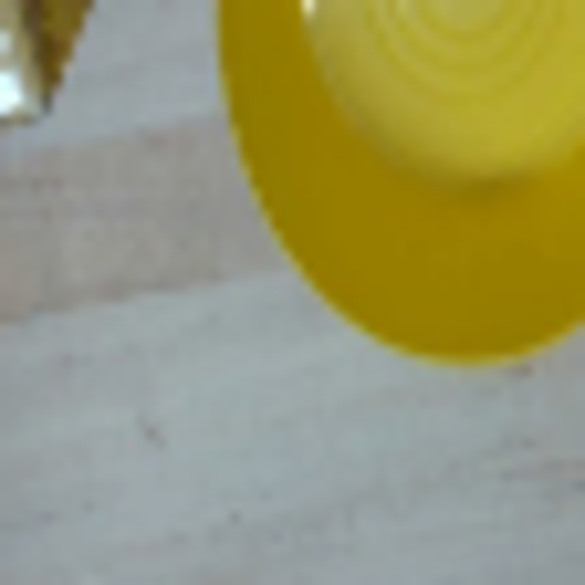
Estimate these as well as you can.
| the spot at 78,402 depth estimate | 39cm |
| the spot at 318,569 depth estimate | 39cm |
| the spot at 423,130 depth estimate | 35cm |
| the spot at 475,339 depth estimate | 33cm |
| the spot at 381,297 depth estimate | 33cm |
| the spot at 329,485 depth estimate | 39cm |
